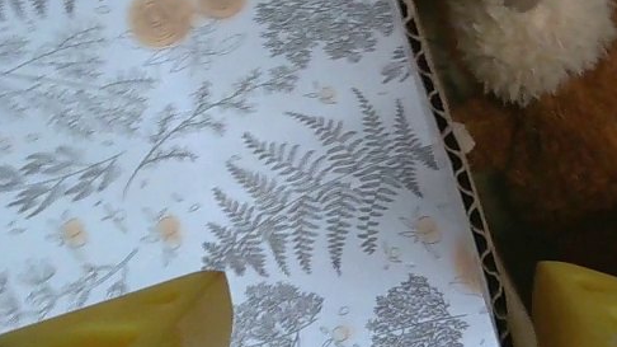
Operator: To place a caption next to the plush outside the gap between the plush and the gripper, should it sit to the left or right of the plush?
Robot: right
Operator: The plush would fall on which page of a book spread, left or right, if the image is printed mirrored?
Robot: left
